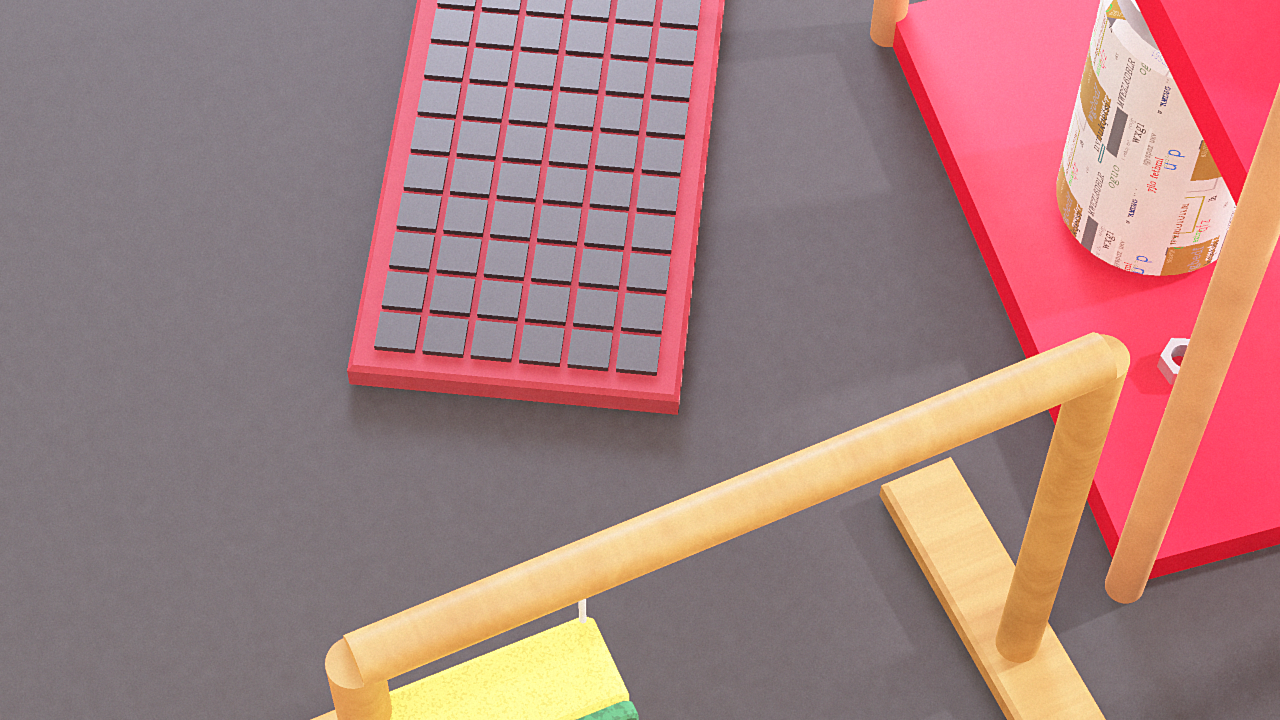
Between the spot at (1222, 76) and the spot at (433, 7), how much farther out is the latter in millimetres? No need to be exact. Leave out the unit.
317
How far would I have to move to get from the spot at (1176, 195) to the spot at (391, 311) in a straight line in millimetres? No need to be exact. Leave out the unit.
307
Could you estimate how far the spot at (694, 617) is from the camera in millimetres? No need to be exact. Leave out the unit.
988
Compared with the spot at (857, 455), is the spot at (573, 268) farther from the camera? Yes or no?
Yes.
Please compute the straight-line distance between the spot at (1222, 76) and the spot at (857, 455). (in millimetres) No need to be exact. Leave out the unit.
165
The spot at (391, 311) is how far from the camera in millimetres? No need to be exact. Leave out the unit.
1041
Depth of the spot at (1176, 195) from the viewer in millimetres? No need to be exact. Leave out the unit.
993
